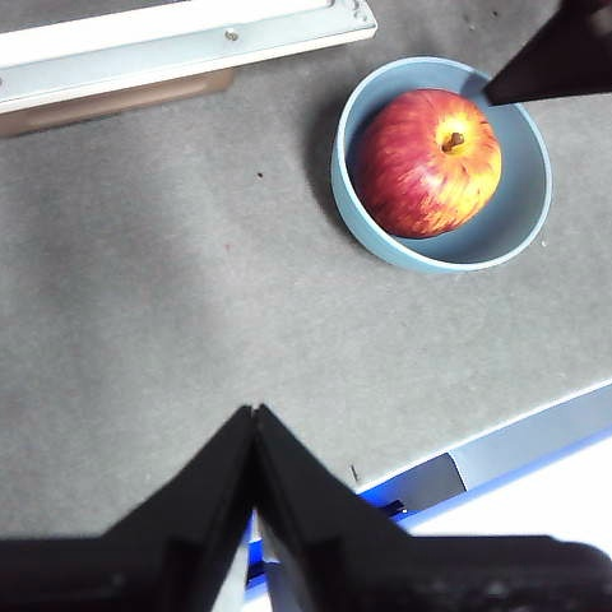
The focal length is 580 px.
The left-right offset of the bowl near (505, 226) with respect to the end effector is fourteen centimetres to the right.
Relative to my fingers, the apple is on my right.
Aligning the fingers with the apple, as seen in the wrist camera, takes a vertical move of four centimetres up.
